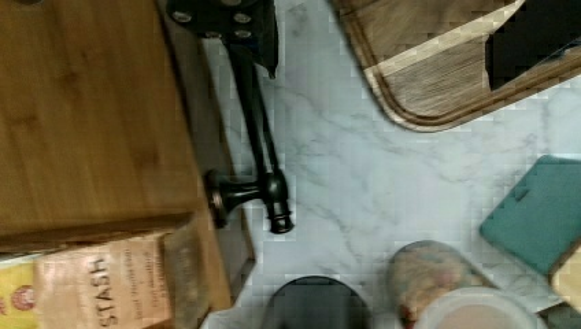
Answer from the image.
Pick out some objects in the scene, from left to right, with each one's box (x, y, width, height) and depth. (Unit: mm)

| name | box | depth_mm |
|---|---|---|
| wooden cabinet | [0, 0, 252, 310] | 334 |
| yellow box | [0, 262, 38, 67] | 292 |
| wooden cutting board | [334, 0, 247, 132] | 422 |
| glass jar | [388, 241, 105, 88] | 385 |
| teal box | [480, 155, 101, 121] | 363 |

